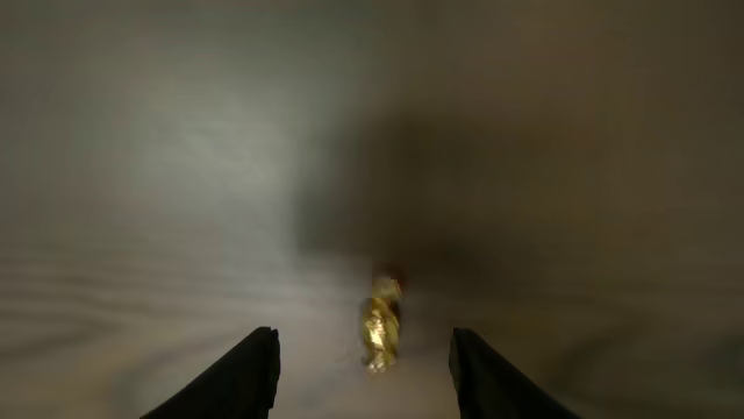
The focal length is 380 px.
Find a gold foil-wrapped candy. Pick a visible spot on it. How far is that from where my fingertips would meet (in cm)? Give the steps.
Where the fingertips would meet: at (371, 330), depth ≈ 9.9 cm
Gold foil-wrapped candy: at (380, 312), depth ≈ 18.9 cm
Forward = object depth − fingertip depth = 18.9 − 9.9 = 9.0 cm
Right of the fingertips ≈ 0.5 cm
Down from the fingertips ≈ 1.9 cm
Total distance = √(forward² + right² + down²) = √(9.0² + 0.5² + 1.9²) = 9.2 cm
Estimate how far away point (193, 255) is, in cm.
18.8
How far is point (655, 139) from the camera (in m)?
0.192
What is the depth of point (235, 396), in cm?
6.7
